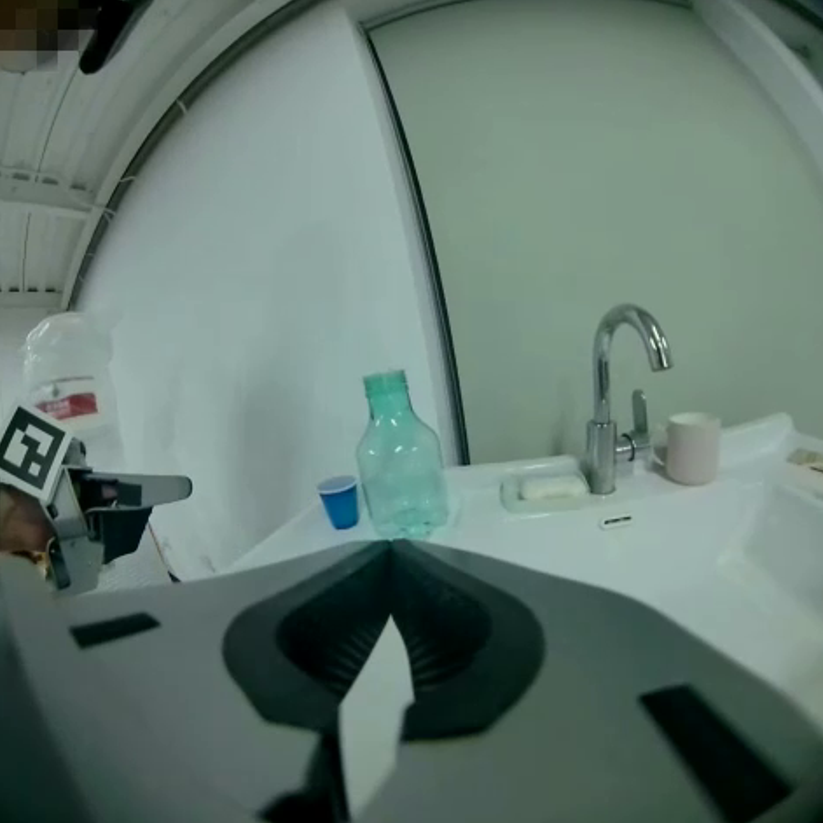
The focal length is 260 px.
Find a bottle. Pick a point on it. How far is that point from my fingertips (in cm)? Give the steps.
Where the fingertips would meet: at (368, 533), depth ≈ 10.7 cm
Bottle: at (399, 451), depth ≈ 36.9 cm
Ahead = object depth − fingertip depth = 36.9 − 10.7 = 26.2 cm
Right of the fingertips ≈ 2.8 cm
Down from the fingertips ≈ 0.7 cm
Total distance = √(ahead² + right² + down²) = √(26.2² + 2.8² + 0.7²) = 26.4 cm
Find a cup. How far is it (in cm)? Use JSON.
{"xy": [336, 491], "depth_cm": 42.6}
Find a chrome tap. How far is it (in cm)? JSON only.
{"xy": [608, 448], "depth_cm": 31.4}
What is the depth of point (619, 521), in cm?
28.0
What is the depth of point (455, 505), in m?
0.410
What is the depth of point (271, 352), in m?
0.607
